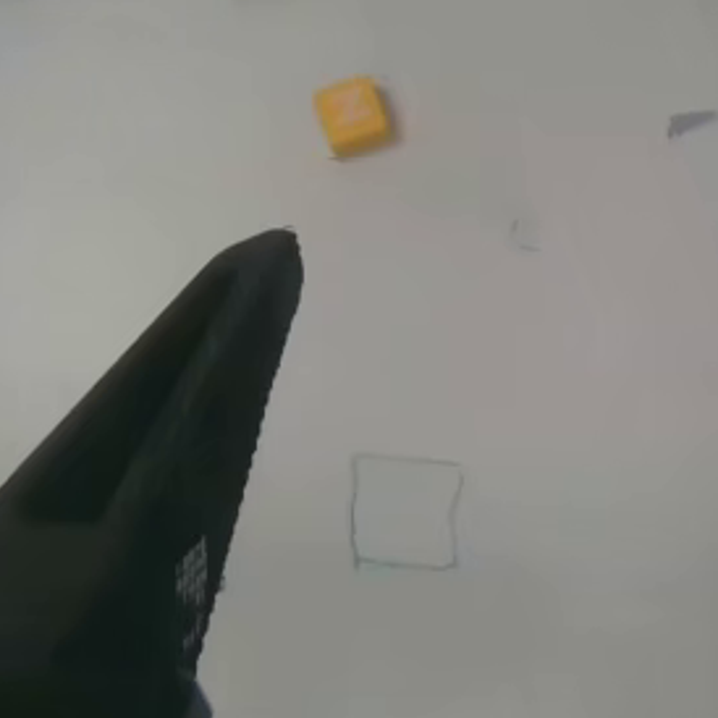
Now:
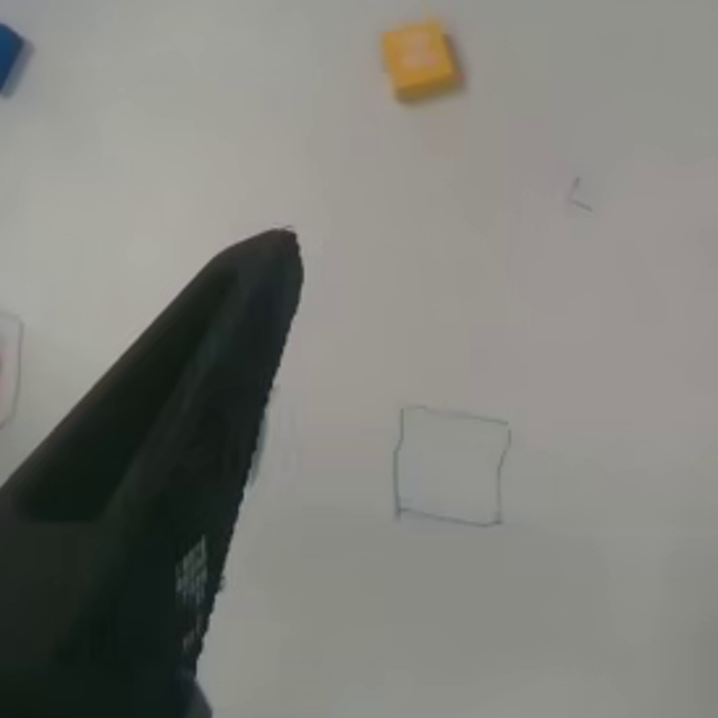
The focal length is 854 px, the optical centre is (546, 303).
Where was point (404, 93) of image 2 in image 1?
[341, 148]
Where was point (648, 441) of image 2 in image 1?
[600, 474]
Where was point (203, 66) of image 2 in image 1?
[142, 135]
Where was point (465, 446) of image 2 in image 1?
[420, 492]
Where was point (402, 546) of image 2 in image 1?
[363, 595]
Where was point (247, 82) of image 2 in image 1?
[186, 148]
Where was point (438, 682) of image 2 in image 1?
out of view
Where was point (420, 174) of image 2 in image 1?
[361, 227]
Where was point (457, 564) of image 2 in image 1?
[418, 610]
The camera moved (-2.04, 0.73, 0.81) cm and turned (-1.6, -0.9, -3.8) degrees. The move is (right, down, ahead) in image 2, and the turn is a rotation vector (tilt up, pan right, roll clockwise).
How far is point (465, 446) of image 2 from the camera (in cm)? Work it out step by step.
Match in image 1: (420, 492)
Lens distortion: small
Without the rotation = (420, 492) rotated by (1.6, 0.9, 3.8) degrees = (423, 459)
Parallax in x = 423 - 465 = -42 px
Pixels from centre = 423 - 546 = -123 px
Depth = (focal length · move right - pixels from centre · move ahead) / parallax = (854 · (-2.04) - (-123) · 0.81) / (-42) = (-1742.16 - (-99.63)) / (-42) = -1642.53 / (-42) = 39.1 cm
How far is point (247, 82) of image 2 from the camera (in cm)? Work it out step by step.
Match in image 1: (186, 148)
Lens distortion: small
Without the rotation = (186, 148) rotated by (1.6, 0.9, 3.8) degrees = (211, 101)
Parallax in x = 211 - 247 = -36 px
Pixels from centre = 211 - 546 = -335 px
Depth = (focal length · move right - pixels from centre · move ahead) / parallax = (854 · (-2.04) - (-335) · 0.81) / (-36) = (-1742.16 - (-271.35)) / (-36) = -1470.81 / (-36) = 40.9 cm
